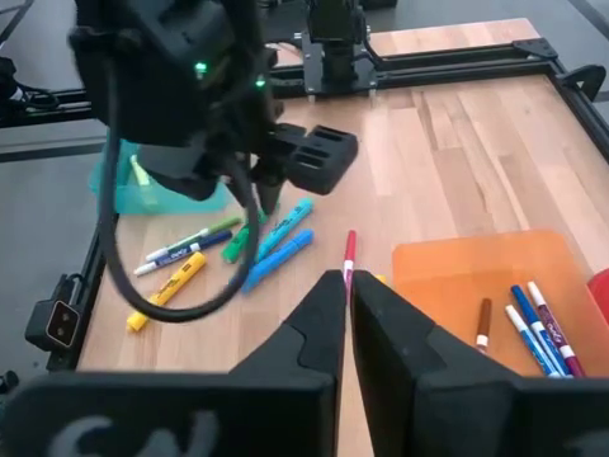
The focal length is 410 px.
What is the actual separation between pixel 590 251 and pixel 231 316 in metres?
0.444

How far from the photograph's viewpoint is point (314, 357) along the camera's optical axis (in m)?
0.063

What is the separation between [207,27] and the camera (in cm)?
20.4

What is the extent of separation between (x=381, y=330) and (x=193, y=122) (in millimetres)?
173

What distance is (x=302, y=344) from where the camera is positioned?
0.067m

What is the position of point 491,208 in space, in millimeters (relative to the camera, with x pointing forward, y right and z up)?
(551, 252, 26)

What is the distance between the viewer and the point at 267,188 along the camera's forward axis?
1.138 ft

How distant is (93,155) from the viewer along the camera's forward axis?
6.640ft

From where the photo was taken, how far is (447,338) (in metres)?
0.069

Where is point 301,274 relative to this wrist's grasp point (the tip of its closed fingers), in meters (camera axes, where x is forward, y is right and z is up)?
(0.411, -0.016, -0.040)

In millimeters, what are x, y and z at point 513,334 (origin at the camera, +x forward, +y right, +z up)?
(447, 229, -116)

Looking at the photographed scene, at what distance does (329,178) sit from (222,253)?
0.944 ft

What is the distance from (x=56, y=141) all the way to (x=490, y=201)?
222.9 cm

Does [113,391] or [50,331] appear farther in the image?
[50,331]

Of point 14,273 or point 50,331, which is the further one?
point 14,273

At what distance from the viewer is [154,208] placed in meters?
0.594

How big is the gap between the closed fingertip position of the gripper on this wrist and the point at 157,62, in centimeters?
14.8

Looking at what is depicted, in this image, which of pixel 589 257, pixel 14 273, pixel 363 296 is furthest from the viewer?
pixel 14 273

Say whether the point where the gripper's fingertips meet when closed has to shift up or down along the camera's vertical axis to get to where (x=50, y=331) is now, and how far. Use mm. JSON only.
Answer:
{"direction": "down", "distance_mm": 94}

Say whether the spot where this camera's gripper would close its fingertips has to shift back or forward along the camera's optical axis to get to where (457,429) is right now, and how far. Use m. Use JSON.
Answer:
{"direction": "back", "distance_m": 0.061}

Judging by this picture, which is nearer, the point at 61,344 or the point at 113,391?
the point at 113,391

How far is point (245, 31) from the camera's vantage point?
0.827 ft

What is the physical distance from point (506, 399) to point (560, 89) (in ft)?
2.589

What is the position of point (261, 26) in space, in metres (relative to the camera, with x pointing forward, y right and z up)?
(0.266, -0.027, 0.131)

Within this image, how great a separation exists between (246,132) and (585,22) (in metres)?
2.817

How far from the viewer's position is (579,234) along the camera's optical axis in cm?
51.3

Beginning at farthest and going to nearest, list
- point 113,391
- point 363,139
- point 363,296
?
point 363,139 > point 363,296 > point 113,391
